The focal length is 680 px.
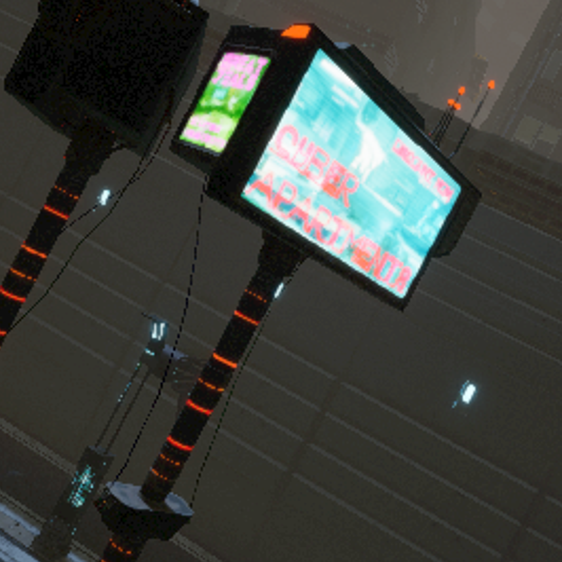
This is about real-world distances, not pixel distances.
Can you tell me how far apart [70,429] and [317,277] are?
28.3 feet

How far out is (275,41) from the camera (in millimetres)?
5622

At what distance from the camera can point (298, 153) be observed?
5.62 meters

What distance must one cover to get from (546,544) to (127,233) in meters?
14.6

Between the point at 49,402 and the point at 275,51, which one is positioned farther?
the point at 49,402

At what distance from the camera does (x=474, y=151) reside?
18490 millimetres

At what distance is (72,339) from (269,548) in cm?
846

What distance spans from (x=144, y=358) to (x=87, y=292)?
674cm

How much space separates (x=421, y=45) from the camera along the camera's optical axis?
3473 cm

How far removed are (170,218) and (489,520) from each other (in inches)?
487

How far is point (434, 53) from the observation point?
122ft

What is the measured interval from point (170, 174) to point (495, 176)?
9397 millimetres

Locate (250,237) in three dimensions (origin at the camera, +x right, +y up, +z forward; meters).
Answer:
(-0.78, 1.17, 19.79)

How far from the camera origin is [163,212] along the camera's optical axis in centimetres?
2071

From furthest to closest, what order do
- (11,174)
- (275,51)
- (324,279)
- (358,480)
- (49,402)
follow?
(11,174) → (49,402) → (324,279) → (358,480) → (275,51)

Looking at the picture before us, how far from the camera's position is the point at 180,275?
66.4 feet

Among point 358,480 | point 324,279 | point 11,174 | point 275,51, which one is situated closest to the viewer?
point 275,51

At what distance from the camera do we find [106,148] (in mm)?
7395

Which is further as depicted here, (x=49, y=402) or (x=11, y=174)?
(x=11, y=174)

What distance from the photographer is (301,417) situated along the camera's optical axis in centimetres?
1827

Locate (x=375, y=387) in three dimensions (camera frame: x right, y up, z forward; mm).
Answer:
(2611, -2941, 18013)

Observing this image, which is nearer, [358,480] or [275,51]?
[275,51]

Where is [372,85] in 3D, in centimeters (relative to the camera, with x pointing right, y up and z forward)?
(81, 164, 585)
